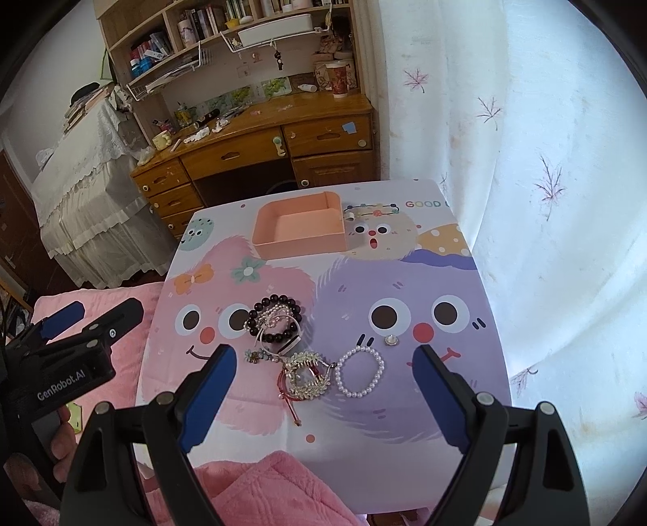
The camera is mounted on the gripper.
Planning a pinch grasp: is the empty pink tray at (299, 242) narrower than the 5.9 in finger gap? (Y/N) N
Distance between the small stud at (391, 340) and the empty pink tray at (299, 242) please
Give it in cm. Approximately 23.3 cm
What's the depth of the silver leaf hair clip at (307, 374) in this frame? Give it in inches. Approximately 13.6 in
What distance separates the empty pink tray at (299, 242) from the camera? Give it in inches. Approximately 17.5 in
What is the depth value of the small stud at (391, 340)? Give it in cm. Approximately 35.2 cm
